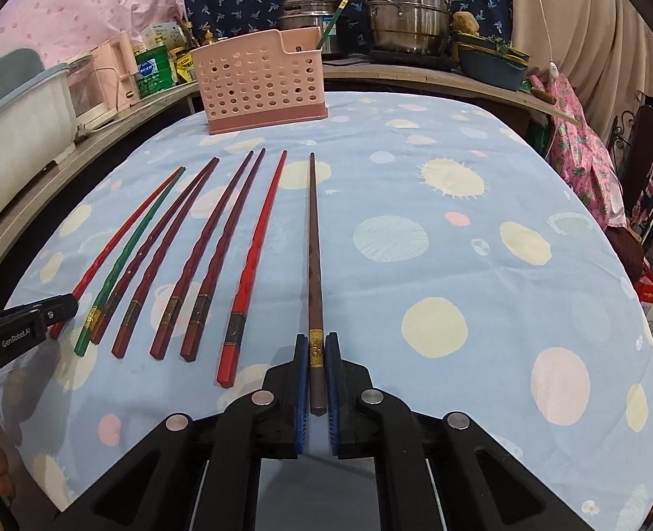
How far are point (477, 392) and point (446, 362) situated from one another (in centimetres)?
2.2

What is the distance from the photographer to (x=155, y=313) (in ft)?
0.492

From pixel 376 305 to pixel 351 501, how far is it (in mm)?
98

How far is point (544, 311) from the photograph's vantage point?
12.9cm

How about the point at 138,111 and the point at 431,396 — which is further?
the point at 138,111

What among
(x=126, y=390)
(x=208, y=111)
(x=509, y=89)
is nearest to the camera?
(x=126, y=390)

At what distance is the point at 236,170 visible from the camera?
0.264 m

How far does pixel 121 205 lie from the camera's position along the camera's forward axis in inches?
10.01

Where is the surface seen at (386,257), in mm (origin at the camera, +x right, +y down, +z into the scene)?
(36, -5, 167)

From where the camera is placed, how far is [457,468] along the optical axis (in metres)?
0.044

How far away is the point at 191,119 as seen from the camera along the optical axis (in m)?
0.480

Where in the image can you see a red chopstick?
[255, 261]

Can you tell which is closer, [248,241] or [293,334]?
[293,334]

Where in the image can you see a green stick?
[334,19]

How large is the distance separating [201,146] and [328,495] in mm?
405

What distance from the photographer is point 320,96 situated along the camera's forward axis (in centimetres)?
34.4

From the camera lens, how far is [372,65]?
0.646 metres

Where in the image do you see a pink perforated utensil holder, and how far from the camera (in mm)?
[262, 81], 317 mm

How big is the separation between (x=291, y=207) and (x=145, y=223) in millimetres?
143

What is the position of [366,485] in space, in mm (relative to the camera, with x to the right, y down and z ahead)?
(17, 87, 84)
